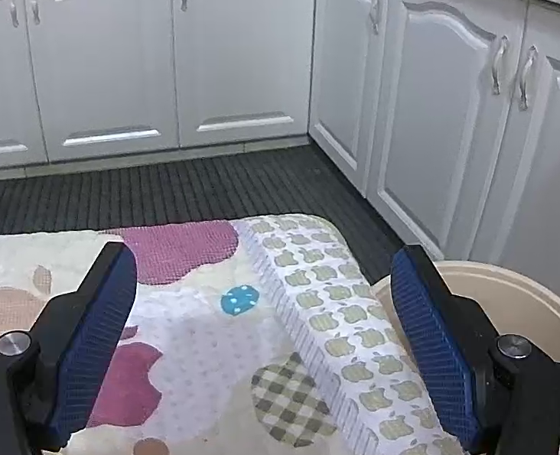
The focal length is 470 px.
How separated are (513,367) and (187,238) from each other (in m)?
0.38

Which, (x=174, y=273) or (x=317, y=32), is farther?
(x=317, y=32)

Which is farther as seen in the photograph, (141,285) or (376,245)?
(376,245)

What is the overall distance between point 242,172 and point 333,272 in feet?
3.89

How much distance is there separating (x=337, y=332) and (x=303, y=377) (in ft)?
0.16

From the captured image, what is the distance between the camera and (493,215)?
33.09 inches

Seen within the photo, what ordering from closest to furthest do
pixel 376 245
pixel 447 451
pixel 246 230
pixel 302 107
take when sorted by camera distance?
1. pixel 447 451
2. pixel 246 230
3. pixel 376 245
4. pixel 302 107

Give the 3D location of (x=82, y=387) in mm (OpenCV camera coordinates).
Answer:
(-37, 32, 82)

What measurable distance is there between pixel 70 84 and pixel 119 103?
0.17 m

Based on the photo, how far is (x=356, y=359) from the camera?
0.33m

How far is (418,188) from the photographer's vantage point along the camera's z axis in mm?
1083

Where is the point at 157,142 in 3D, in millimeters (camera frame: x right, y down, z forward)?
(-413, -279, 1529)

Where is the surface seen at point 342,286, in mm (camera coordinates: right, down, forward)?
(51, 49, 387)

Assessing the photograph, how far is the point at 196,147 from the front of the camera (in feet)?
5.23

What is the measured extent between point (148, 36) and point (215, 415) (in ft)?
4.24

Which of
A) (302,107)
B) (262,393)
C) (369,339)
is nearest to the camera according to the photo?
(262,393)

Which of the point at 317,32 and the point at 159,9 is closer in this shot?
the point at 159,9

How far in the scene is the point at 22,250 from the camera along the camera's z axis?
40.0 centimetres

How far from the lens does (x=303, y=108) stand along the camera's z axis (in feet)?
5.37

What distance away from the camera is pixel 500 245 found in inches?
32.92

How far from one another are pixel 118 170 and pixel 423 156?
997 millimetres

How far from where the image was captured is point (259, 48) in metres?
1.45

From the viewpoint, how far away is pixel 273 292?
1.259ft
